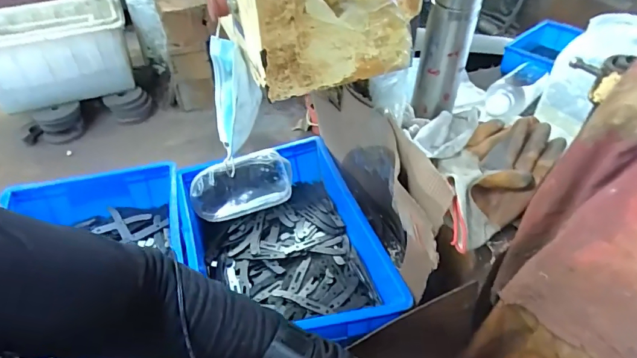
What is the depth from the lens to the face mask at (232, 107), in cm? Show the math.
Edges: (217, 35), (231, 163)
Real size parallel to the image plane ≈ 18.1 cm
Size in the image = sqrt((231 - 217)^2 + (163 - 35)^2) = 129 px
Focal length ≈ 420 px
Distance = focal length * real size / size in the image = 420 * 18.1 / 129 = 58.9 cm
